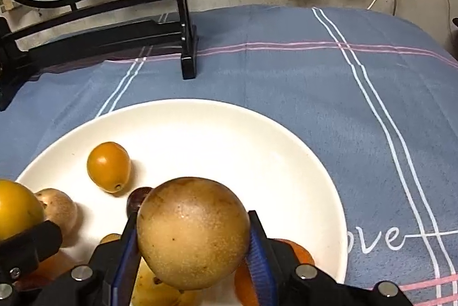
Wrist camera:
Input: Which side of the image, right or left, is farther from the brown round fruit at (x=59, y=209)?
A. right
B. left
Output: A.
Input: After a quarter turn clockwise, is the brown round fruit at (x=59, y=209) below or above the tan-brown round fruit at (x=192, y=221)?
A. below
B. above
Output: B.
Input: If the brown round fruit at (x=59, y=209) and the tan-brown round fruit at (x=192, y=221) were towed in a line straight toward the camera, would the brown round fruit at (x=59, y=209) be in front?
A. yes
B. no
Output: B.
